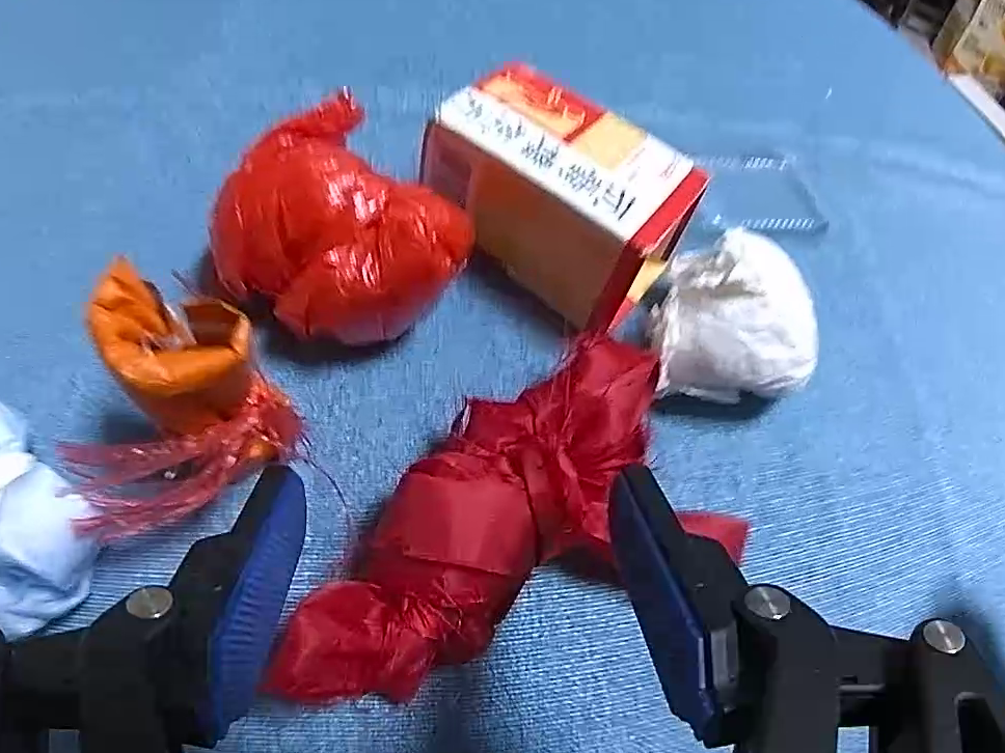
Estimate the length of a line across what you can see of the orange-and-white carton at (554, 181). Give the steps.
Real span ≈ 6.2 cm
Opposite edges: (493, 260), (609, 112)
Apparent span = √((609 - 493)² + (260 - 112)²) = 188 px
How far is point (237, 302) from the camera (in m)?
0.199
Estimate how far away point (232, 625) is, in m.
0.075
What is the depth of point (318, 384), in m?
0.186
